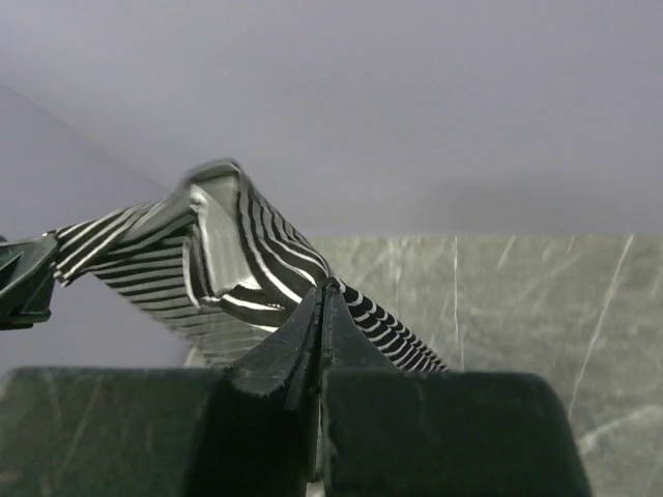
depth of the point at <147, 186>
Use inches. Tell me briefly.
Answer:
The point at <147, 186> appears at a camera distance of 33 inches.
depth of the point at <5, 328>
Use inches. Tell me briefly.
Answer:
The point at <5, 328> appears at a camera distance of 13 inches.
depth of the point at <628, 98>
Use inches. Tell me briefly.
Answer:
The point at <628, 98> appears at a camera distance of 14 inches.
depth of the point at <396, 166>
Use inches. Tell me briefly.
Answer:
The point at <396, 166> appears at a camera distance of 22 inches.
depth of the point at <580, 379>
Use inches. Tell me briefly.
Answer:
The point at <580, 379> appears at a camera distance of 20 inches.
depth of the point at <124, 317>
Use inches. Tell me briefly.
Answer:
The point at <124, 317> appears at a camera distance of 32 inches.
